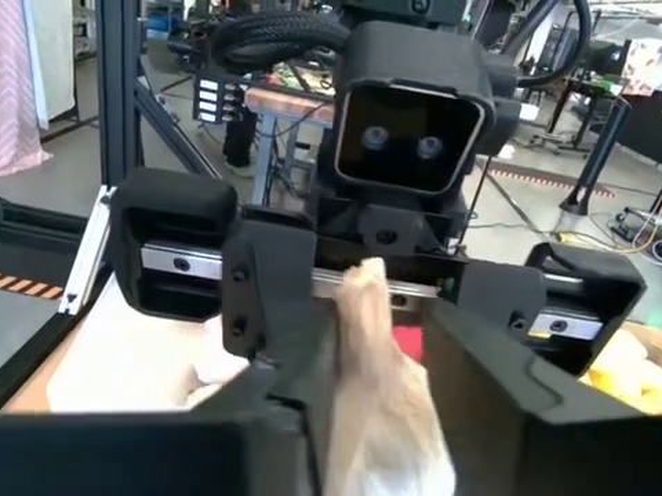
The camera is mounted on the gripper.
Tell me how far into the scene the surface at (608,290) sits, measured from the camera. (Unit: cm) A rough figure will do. Somewhere near 15 cm.
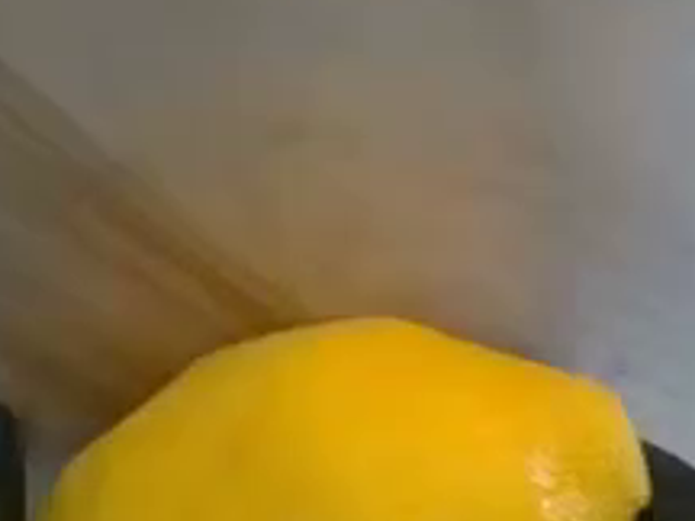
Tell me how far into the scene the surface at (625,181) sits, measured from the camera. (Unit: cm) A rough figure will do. Somewhere near 10 cm.
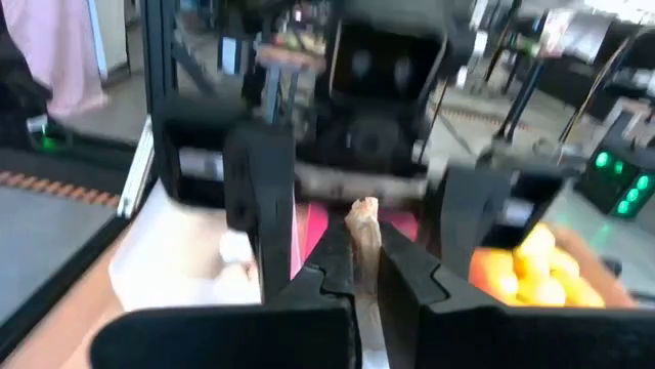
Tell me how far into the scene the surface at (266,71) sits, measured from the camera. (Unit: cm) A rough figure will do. Somewhere near 183 cm.
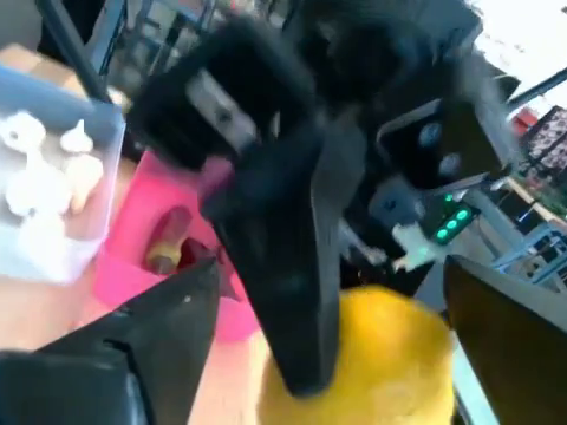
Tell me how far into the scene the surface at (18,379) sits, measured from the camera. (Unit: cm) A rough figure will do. Somewhere near 4 cm.
